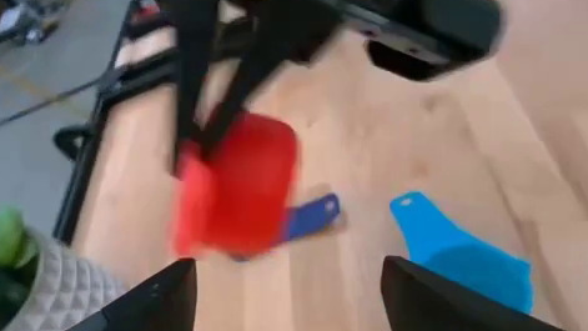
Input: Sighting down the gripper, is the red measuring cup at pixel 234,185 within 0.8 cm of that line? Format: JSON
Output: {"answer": false}
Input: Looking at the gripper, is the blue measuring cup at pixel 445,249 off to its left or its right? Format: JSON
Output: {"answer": "right"}
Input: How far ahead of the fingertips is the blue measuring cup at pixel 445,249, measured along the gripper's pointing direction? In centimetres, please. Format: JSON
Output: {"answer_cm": 16.5}
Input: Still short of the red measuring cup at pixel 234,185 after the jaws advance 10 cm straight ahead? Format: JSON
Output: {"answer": false}
